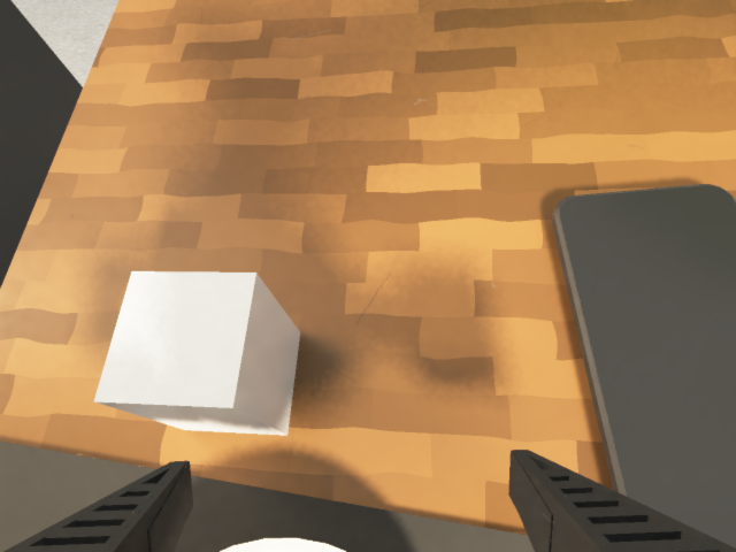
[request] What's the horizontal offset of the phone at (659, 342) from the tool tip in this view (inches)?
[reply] Right by 4.7 in
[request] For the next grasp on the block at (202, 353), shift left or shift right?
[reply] Left
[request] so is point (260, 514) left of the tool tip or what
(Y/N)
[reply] Y
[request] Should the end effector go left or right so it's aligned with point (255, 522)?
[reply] Left
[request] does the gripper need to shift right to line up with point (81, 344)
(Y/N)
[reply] N
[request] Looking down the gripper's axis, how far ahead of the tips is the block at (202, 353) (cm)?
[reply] About 1.7 cm
